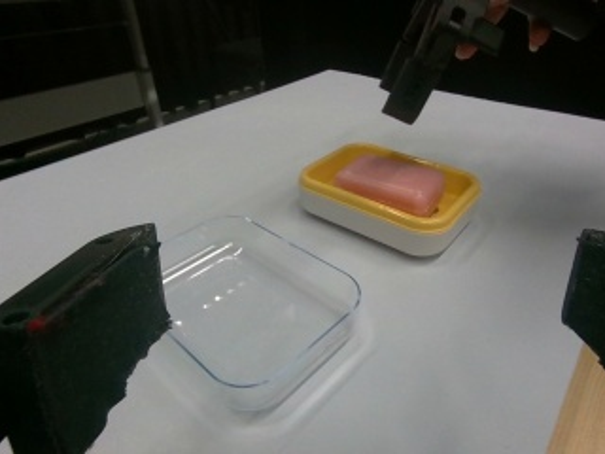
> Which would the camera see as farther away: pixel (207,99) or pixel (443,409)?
That would be pixel (207,99).
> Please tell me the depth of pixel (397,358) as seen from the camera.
About 0.225 metres.
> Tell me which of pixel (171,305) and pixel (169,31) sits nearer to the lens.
Pixel (171,305), I think.
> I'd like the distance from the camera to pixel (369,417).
Somewhere near 0.198 metres.
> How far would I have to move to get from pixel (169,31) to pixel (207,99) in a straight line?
About 0.428 metres, straight-line.
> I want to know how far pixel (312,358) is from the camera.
Pixel (312,358) sits about 0.207 metres away.
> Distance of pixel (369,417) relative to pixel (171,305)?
Close to 0.142 metres.
